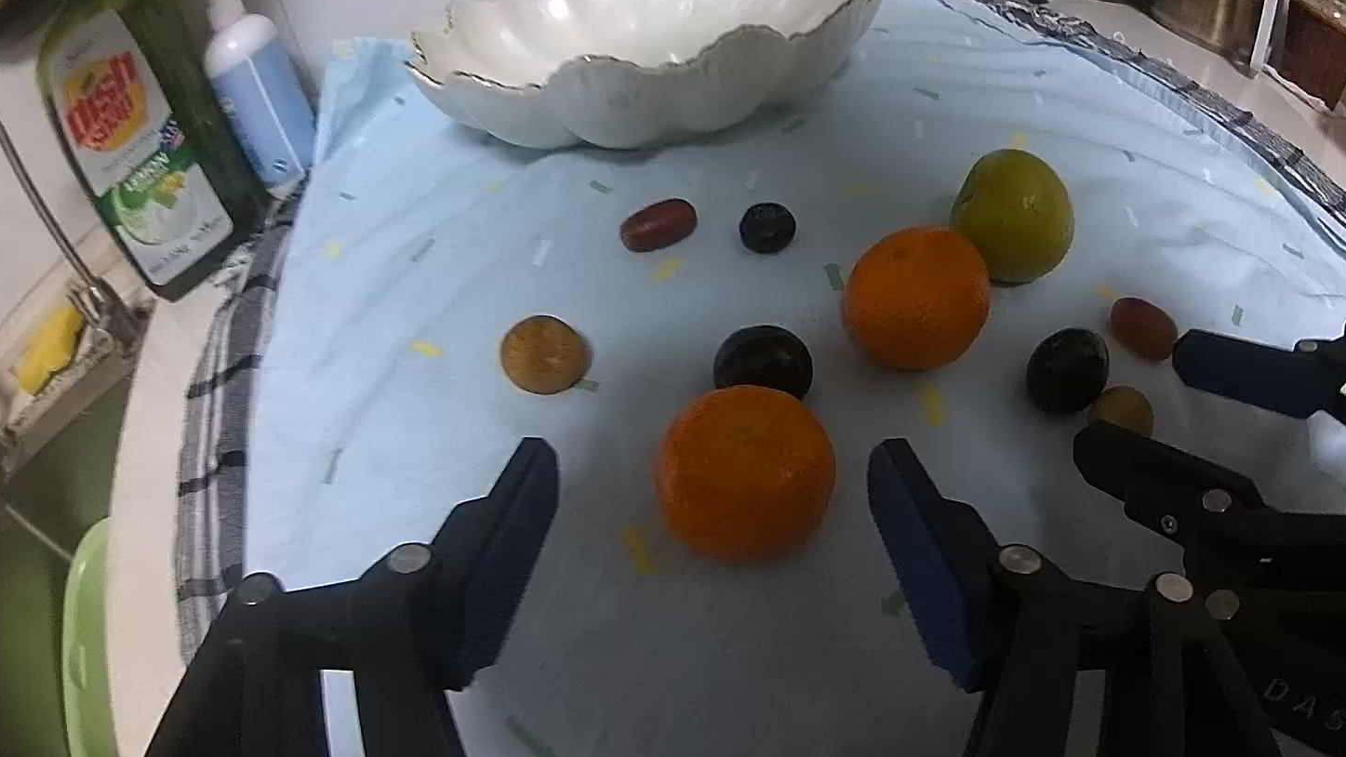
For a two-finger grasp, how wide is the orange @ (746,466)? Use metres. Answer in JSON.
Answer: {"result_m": 0.043}
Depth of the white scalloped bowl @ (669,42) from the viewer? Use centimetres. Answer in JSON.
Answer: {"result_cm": 37.8}
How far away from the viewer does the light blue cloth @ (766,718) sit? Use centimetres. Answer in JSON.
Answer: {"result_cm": 10.7}
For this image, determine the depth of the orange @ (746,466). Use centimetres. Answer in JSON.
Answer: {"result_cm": 12.4}
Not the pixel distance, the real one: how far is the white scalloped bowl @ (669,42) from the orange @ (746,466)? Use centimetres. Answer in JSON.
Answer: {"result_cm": 33.8}
